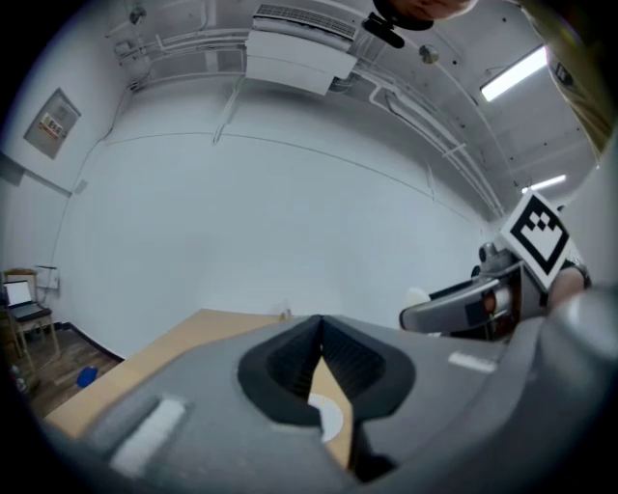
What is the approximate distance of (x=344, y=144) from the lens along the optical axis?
120.6 cm

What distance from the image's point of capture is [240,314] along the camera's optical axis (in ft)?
2.563

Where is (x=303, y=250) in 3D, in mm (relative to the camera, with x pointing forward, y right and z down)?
(966, -57, 30)

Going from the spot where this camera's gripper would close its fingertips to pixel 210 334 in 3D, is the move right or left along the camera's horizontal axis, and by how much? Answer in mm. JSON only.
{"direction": "left", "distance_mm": 442}

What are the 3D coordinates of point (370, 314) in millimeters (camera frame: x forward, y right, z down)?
(1065, 466, 550)

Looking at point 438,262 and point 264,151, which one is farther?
point 438,262

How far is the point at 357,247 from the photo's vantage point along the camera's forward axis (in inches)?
43.07

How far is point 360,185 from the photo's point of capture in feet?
3.886

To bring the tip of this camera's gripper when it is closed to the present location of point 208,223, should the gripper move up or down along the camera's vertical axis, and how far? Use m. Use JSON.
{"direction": "up", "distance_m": 0.196}

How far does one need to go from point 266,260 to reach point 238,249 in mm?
189

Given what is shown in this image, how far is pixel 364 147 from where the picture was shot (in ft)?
4.215

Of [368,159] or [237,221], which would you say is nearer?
[237,221]

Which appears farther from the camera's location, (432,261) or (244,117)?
(432,261)

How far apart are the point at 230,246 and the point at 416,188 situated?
1983 mm

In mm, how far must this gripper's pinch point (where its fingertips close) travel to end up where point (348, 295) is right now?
1000

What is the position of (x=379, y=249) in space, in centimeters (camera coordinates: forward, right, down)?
(115.5, 55.7, 3.0)

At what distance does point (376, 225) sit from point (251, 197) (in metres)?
0.997

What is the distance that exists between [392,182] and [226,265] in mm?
1640

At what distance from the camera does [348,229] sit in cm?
108.6

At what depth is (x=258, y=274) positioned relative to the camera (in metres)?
0.862

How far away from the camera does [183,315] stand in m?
0.686

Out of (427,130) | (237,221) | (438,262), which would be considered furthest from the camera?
(438,262)

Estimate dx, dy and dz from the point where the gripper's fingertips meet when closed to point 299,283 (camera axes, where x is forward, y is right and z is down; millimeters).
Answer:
(822, -89, 191)

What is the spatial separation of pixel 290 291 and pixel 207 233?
0.646 m

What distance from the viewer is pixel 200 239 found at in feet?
2.540

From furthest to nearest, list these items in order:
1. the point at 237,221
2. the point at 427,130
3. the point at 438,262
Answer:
the point at 438,262 → the point at 427,130 → the point at 237,221

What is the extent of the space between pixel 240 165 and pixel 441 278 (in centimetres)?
238.5
